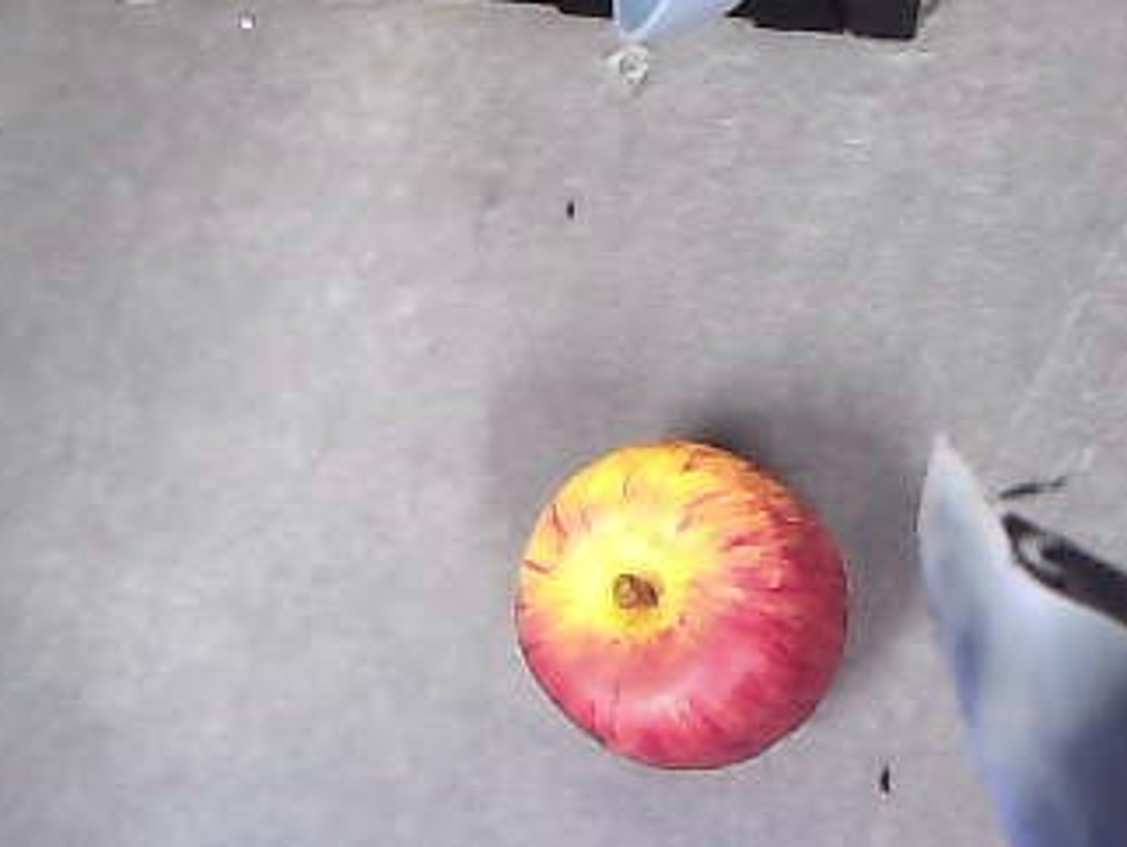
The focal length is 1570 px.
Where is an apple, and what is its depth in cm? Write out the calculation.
Position in the image: (684, 589)
Edges: (562, 487), (797, 722)
Apparent size = sqrt((797 - 562)^2 + (722 - 487)^2) = 332 px
Real size ≈ 7.0 cm
Depth = focal length * real size / apparent size = 1570 * 7.0 / 332 = 33.1 cm
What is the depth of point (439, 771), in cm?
41.2
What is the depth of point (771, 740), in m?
0.342
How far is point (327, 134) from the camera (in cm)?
48.3
